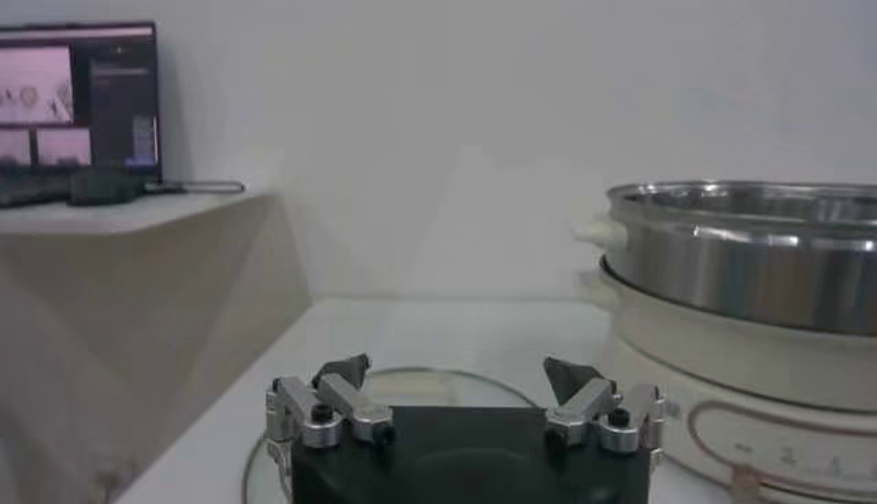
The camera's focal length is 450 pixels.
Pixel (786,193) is 0.206 m above the tabletop.
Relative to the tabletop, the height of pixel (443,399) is 0.000 m.
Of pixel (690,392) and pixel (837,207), pixel (837,207) is higher.
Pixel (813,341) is 0.145 m above the tabletop.
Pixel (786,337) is 0.143 m above the tabletop.
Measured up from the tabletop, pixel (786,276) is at 0.187 m.
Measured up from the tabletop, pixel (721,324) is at 0.144 m.
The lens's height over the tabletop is 0.296 m.
